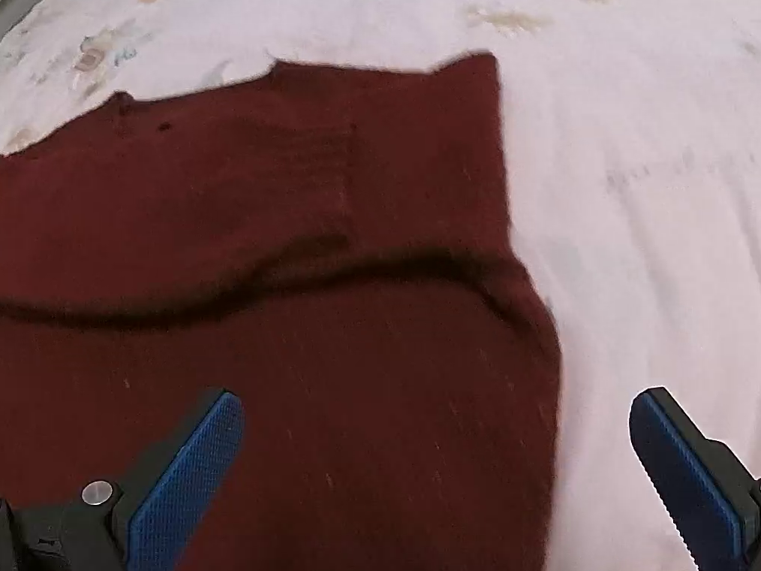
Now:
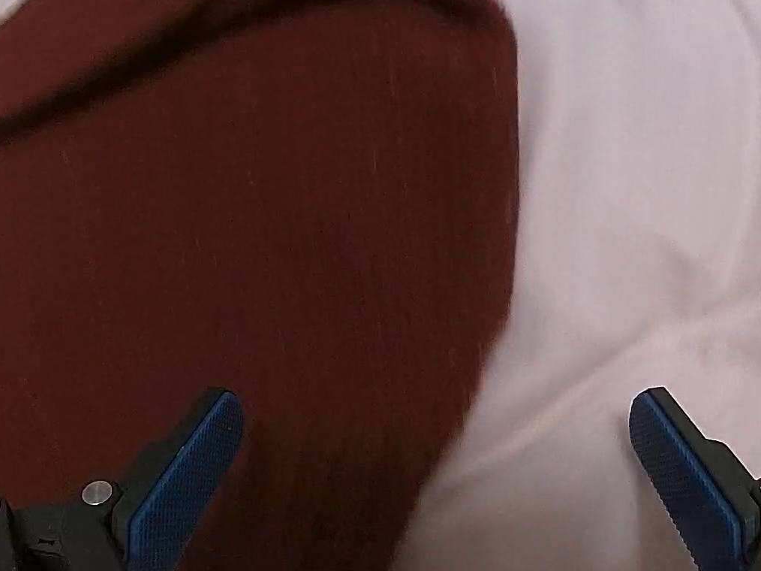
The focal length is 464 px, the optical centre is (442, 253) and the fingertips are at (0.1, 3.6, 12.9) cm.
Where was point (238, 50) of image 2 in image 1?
[295, 316]
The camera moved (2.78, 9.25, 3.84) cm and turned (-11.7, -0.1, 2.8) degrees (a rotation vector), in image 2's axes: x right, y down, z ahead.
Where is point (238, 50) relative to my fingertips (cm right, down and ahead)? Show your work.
Same point in image 1: (295, 316)
Lens distortion: too large to triangulate
Depth ≈ 19.0 cm
Right of the camera ≈ -9.7 cm
Down from the camera ≈ -9.6 cm
From the fingertips = (right, down, depth) − fingertips = (-9.7, -9.6, 19.0) − (0.1, 3.6, 12.9) = (-9.8, -13.2, 6.1) cm
Between the fingers? no
